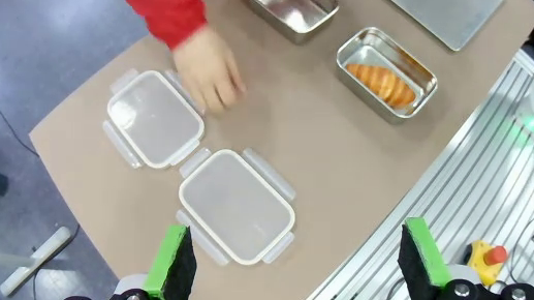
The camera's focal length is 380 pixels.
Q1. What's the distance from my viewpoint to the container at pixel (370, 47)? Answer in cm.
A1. 76.0 cm

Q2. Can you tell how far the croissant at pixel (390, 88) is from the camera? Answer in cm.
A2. 69.2 cm

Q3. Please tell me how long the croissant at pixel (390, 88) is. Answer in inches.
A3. 4.7 in

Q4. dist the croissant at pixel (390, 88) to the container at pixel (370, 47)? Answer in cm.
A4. 11.9 cm

